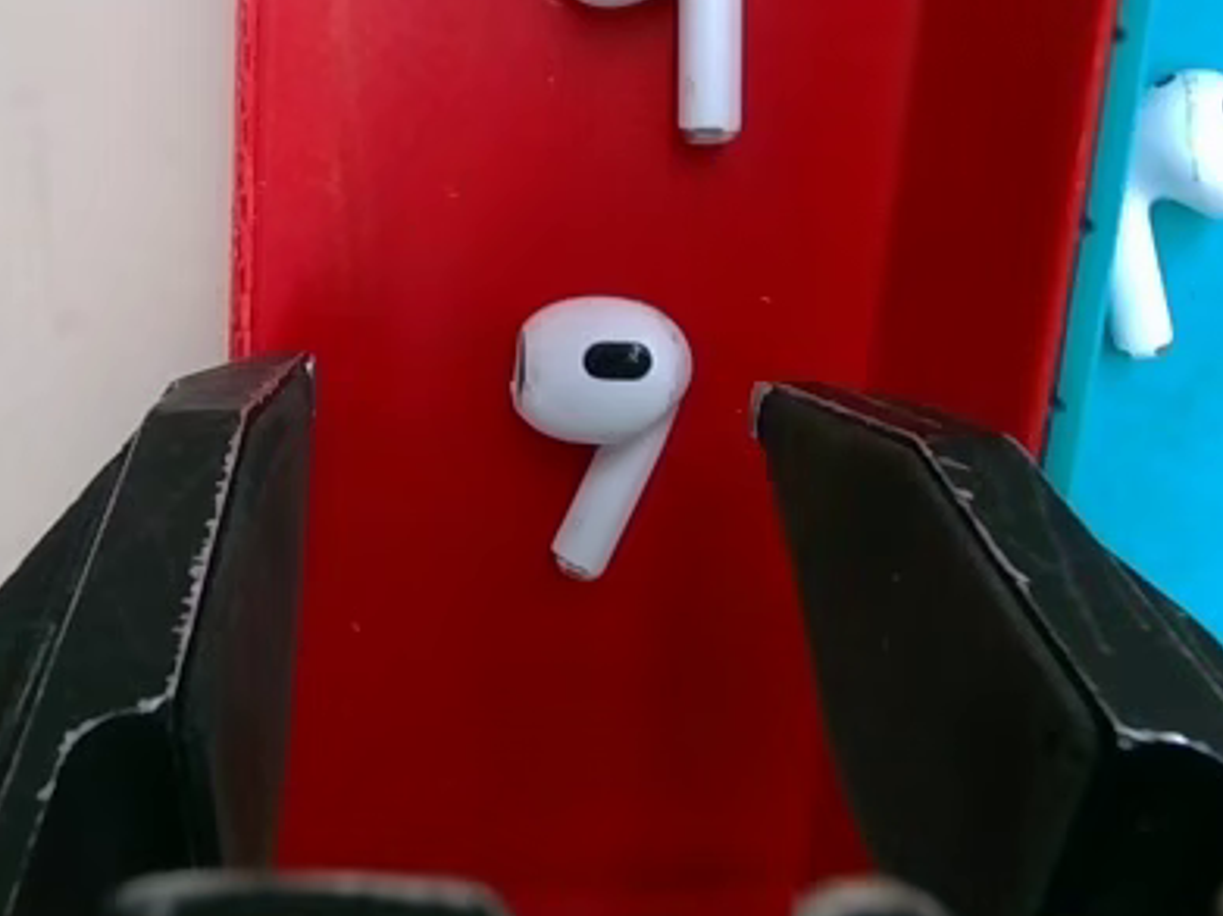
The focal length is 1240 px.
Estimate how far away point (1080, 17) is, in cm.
10.5
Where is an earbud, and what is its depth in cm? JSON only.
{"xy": [592, 401], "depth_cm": 12.3}
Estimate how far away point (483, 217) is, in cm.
13.0
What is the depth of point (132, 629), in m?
0.063
